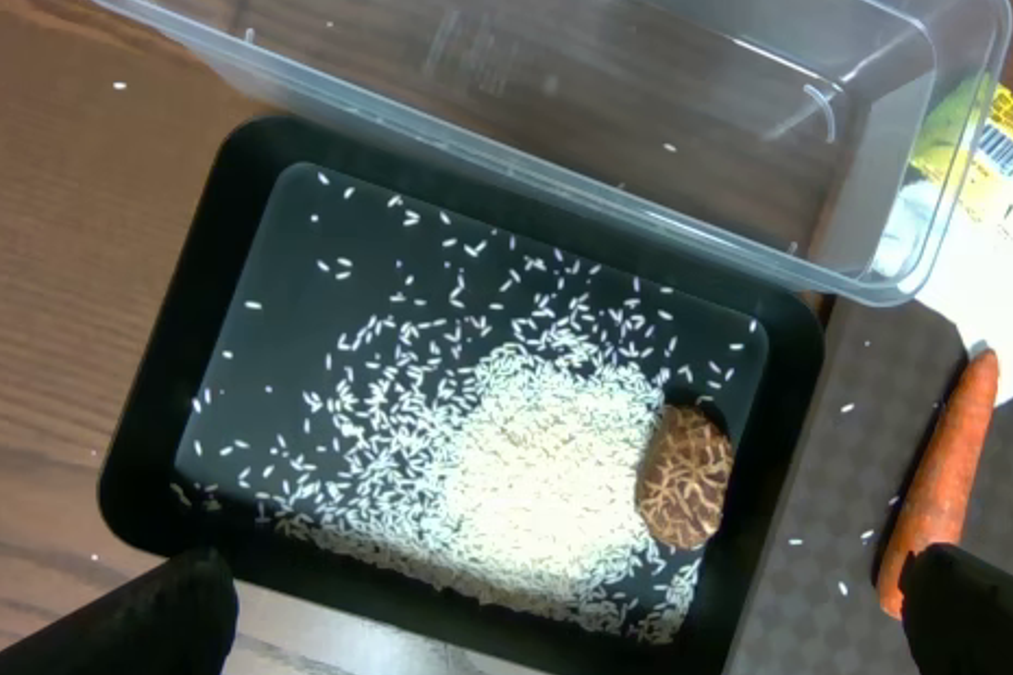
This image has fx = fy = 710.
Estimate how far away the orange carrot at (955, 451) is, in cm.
34.6
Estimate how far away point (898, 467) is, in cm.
35.0
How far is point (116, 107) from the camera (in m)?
0.323
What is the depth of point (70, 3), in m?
0.322
